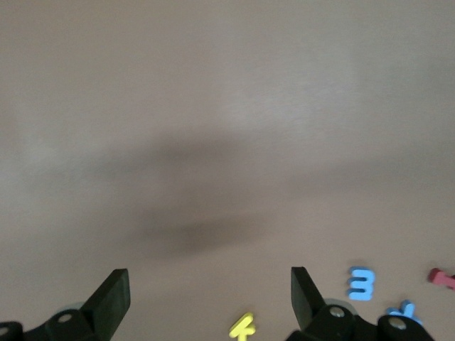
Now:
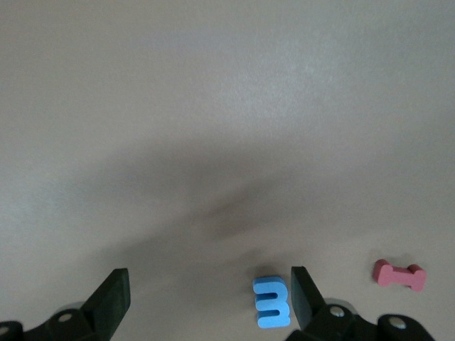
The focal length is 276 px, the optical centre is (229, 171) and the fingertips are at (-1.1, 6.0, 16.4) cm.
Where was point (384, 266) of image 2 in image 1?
[439, 273]
